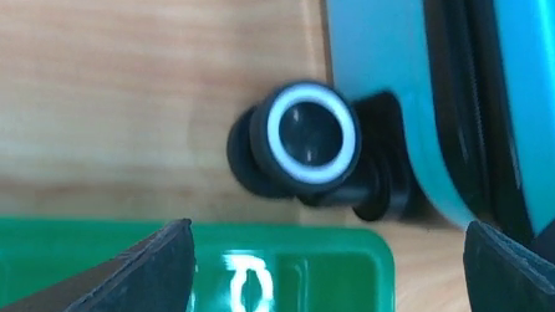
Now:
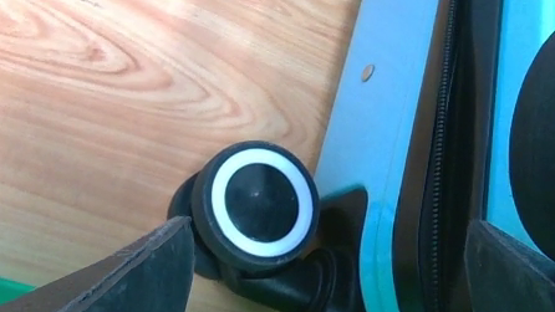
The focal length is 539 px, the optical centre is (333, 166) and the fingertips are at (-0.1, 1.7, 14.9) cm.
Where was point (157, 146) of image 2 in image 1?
[110, 7]
